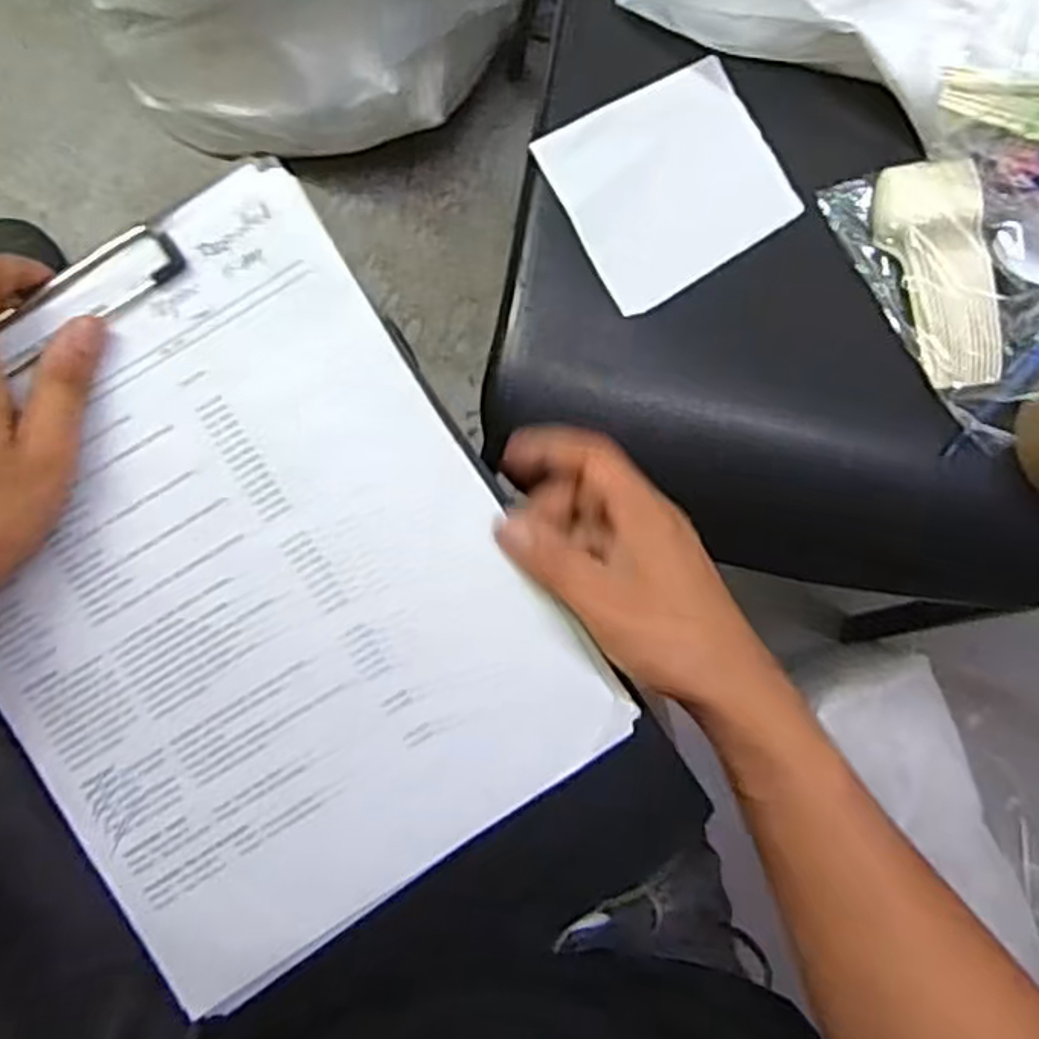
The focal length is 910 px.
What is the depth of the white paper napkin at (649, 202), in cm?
54.2
